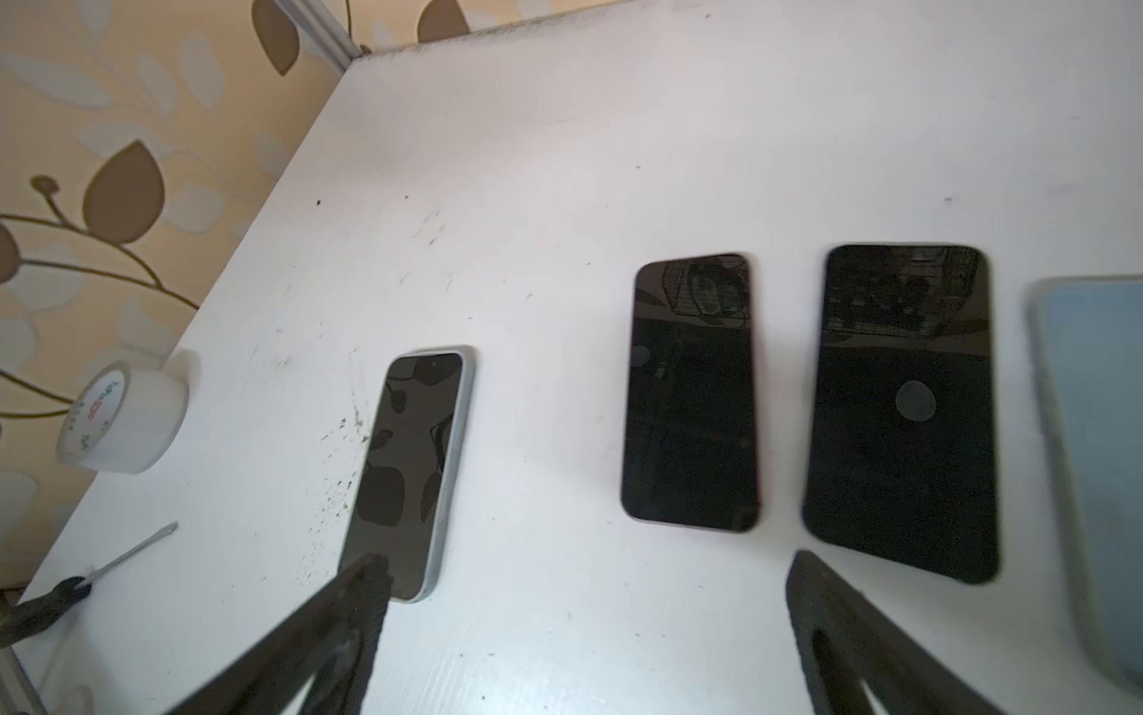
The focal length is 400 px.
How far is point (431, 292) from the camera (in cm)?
34.0
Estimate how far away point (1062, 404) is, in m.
0.170
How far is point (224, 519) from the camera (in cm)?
32.6
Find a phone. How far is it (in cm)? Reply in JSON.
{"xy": [692, 435], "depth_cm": 21.6}
